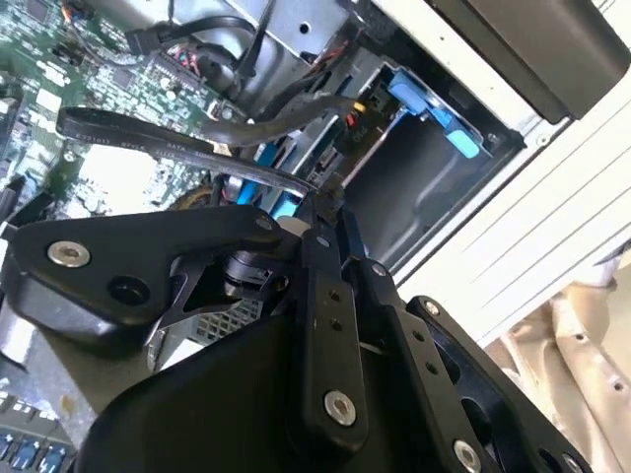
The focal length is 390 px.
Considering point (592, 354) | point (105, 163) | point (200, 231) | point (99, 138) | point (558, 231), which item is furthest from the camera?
point (592, 354)

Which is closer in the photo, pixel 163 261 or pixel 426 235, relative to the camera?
pixel 163 261

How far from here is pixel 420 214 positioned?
0.21m

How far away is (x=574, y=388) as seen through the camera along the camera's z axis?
655 millimetres

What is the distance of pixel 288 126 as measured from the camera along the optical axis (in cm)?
13.3

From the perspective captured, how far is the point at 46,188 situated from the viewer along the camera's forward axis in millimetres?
307

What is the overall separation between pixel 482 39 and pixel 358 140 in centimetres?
5.6

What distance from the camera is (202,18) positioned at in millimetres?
248

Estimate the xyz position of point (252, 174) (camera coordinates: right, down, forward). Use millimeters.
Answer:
(-23, -23, 149)

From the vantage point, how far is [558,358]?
702 millimetres

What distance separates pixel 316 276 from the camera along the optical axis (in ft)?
0.32

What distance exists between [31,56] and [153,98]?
8.0 cm

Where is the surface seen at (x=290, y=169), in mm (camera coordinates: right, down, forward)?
(-12, -32, 193)

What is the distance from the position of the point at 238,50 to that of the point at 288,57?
3.6 cm

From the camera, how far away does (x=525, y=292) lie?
1.434ft

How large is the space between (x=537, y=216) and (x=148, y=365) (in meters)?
0.40

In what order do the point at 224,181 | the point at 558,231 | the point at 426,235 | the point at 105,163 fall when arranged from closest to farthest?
1. the point at 426,235
2. the point at 224,181
3. the point at 105,163
4. the point at 558,231

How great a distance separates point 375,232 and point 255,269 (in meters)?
0.14

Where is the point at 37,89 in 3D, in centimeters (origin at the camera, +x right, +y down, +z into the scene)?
(-19.5, -10.3, 27.2)

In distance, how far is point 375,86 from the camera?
16.1 cm

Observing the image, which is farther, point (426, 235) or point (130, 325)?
point (426, 235)

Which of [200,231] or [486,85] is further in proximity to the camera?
[486,85]

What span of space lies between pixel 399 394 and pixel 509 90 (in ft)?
0.41
